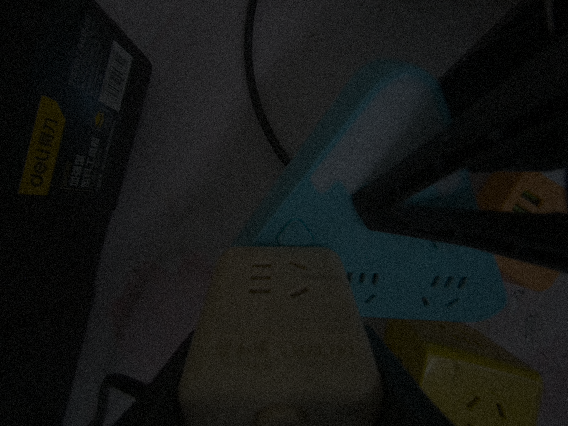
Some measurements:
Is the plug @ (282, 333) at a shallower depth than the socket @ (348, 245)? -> Yes.
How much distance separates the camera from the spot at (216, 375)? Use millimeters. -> 63 mm.
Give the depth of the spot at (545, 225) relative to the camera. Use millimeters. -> 74 mm.
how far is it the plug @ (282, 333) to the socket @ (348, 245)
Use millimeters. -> 54 mm.
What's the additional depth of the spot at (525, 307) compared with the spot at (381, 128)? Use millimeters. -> 93 mm.
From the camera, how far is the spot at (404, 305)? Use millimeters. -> 130 mm.
